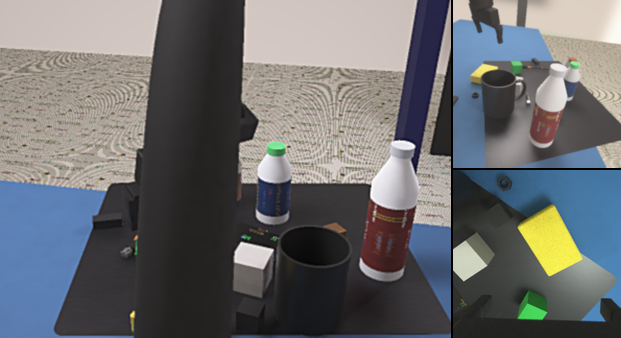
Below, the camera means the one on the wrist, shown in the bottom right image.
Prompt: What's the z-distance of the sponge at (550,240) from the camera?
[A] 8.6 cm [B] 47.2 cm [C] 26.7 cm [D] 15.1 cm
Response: [C] 26.7 cm

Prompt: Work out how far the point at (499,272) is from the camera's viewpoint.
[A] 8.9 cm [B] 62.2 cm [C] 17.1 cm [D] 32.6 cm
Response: [D] 32.6 cm

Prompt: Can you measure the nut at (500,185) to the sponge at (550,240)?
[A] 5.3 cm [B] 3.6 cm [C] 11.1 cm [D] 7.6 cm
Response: [C] 11.1 cm

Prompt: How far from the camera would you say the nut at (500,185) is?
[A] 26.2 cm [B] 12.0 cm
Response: [A] 26.2 cm

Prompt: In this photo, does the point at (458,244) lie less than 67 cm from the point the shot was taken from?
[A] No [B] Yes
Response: [B] Yes

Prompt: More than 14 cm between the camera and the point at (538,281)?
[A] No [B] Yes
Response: [B] Yes

